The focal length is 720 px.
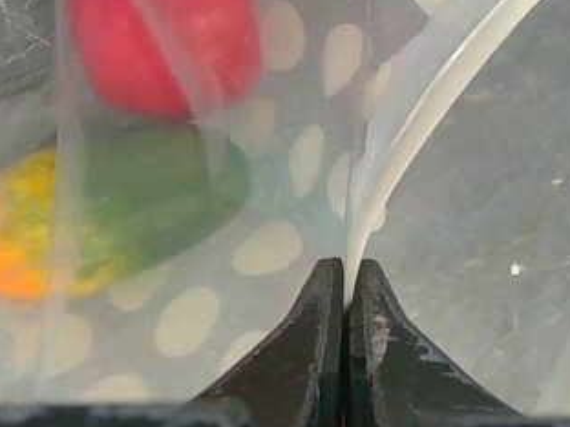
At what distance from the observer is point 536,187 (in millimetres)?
388

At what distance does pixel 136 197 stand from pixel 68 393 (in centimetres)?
10.4

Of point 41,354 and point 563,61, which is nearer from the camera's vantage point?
point 41,354

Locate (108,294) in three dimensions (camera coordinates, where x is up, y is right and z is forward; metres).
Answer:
(-0.037, -0.081, 0.342)

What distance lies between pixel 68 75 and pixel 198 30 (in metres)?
0.064

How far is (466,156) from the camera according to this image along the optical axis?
1.232ft

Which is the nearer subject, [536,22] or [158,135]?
[158,135]

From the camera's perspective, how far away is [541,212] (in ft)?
1.286

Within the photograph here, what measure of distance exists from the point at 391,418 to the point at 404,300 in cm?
31.3

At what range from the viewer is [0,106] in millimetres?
319

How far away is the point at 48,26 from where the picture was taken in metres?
0.319

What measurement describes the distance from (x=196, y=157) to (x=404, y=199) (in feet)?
0.367

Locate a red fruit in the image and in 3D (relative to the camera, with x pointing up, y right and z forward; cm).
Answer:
(161, 19), at (7.9, -4.9, 29.0)

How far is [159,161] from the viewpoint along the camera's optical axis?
1.078ft

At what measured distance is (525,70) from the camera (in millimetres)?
376

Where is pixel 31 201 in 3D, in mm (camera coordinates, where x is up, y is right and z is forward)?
(5, -106, 314)

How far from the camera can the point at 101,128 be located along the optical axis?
12.78 inches

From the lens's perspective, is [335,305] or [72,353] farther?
[72,353]
